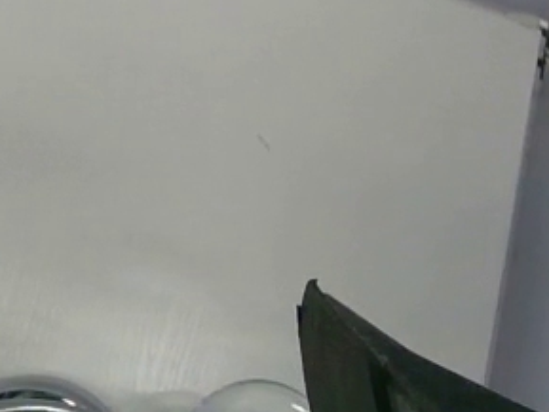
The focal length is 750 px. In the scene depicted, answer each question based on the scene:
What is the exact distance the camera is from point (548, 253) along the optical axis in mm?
616

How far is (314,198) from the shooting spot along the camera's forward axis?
1.913 feet

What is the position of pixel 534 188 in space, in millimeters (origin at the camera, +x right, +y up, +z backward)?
(208, 14, -644)

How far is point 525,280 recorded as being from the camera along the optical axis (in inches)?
24.27

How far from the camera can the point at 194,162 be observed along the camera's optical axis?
563 millimetres

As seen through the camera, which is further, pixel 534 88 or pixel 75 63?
pixel 534 88

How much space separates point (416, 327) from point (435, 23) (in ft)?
0.836

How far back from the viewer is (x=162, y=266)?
53.7cm

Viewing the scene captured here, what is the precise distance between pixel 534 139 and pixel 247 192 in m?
0.257

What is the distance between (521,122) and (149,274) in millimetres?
335

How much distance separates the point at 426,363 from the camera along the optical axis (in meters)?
0.110

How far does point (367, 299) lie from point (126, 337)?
0.601 ft

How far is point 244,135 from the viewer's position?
579mm

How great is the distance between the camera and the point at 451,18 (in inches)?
25.87

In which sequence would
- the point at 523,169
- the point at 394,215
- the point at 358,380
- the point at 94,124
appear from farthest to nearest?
the point at 523,169
the point at 394,215
the point at 94,124
the point at 358,380

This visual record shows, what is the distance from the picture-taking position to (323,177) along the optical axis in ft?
1.934

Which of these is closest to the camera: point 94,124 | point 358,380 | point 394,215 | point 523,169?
point 358,380

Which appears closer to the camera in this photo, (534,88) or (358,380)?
(358,380)

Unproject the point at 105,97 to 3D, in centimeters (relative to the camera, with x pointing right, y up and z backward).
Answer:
(-12.8, 8.2, -55.5)

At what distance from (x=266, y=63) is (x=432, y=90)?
5.47 inches

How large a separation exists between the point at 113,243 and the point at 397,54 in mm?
283

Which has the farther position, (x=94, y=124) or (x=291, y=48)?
(x=291, y=48)

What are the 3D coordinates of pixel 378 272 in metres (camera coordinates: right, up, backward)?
(0.077, -0.050, -0.584)
